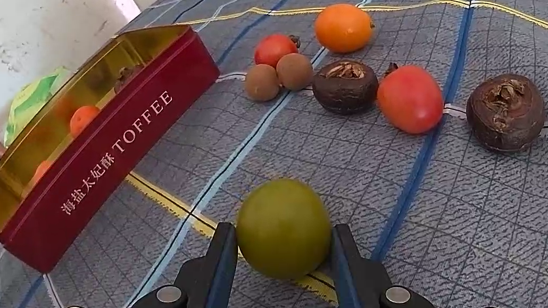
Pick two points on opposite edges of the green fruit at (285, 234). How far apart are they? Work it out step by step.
True size ≈ 3.8 cm
Edge pixels: (258, 186), (308, 274)
Size in pixels = √((308 - 258)² + (274 - 186)²) = 101 px
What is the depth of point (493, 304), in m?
0.090
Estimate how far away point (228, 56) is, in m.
0.294
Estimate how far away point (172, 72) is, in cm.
24.2
